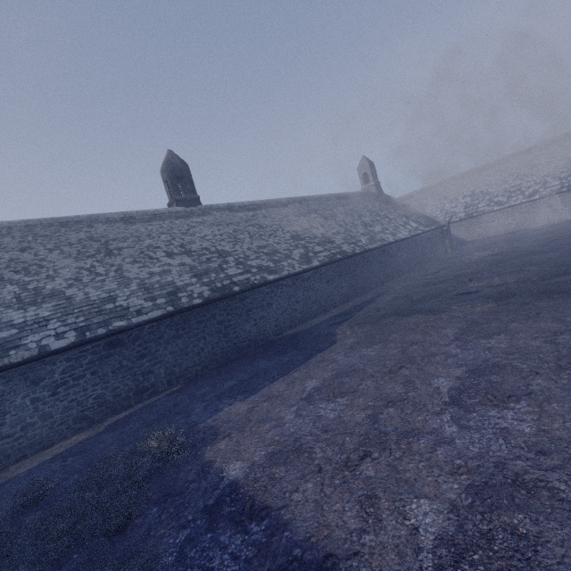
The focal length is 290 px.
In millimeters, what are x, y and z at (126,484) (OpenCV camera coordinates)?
(-3059, 3830, 5484)

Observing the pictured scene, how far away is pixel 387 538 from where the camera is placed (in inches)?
133

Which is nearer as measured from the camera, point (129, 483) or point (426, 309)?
point (129, 483)

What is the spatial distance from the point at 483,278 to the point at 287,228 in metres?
12.1

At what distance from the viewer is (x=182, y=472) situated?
5.76 metres

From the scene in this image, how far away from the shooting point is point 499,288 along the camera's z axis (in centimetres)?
1206

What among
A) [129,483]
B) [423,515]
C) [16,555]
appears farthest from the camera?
[129,483]

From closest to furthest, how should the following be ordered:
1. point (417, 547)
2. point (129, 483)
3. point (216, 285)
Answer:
1. point (417, 547)
2. point (129, 483)
3. point (216, 285)

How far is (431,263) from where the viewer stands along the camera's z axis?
25375 millimetres

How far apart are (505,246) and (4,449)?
101 ft

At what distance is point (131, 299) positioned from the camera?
37.9 feet

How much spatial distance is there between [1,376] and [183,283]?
21.5 feet

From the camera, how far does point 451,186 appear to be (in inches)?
1601

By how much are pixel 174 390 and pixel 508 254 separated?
2173 cm

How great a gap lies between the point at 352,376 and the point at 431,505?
4.24 m

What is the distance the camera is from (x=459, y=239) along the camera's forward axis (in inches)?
1455

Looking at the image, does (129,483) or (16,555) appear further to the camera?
(129,483)

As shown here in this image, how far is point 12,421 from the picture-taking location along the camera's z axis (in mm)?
8453

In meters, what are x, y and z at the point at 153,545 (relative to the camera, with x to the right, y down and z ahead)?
(-1.76, 3.48, 3.82)

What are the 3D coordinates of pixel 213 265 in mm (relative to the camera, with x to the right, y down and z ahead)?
(-3693, -1032, 14680)

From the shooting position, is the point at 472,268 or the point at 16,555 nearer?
the point at 16,555

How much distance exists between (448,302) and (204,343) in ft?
34.9

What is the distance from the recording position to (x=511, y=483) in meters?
3.62
